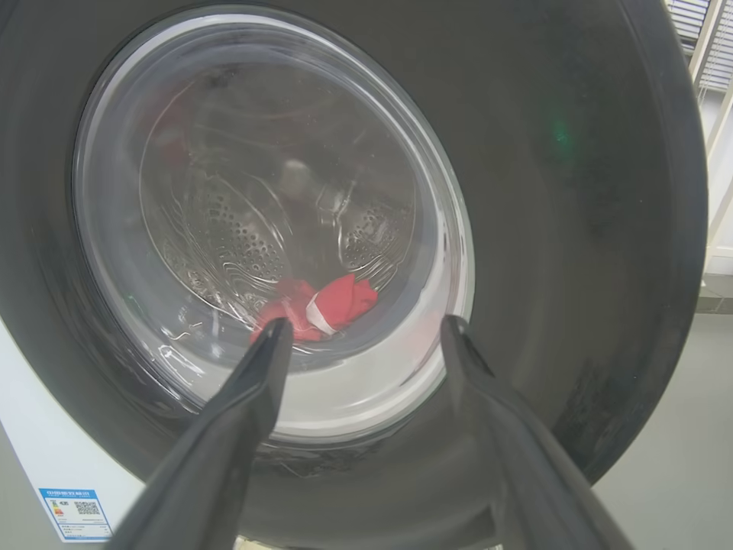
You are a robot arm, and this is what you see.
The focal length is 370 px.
What distance is the spot at (20, 525) from the camera at? No need to be exact. Tell me briefly.
Maybe 50 centimeters.
Does the clothes at (327, 306) sit beyond the 80 centimeters mark from the camera?
no
How far back is the spot at (106, 393) relative to the spot at (22, 277), as seen by the camera? No need to be exact. Answer in a sentence.
The gap is 5 centimeters.
distance from camera to the spot at (10, 235)? No need to be exact. Tell me briefly.
28 centimeters.
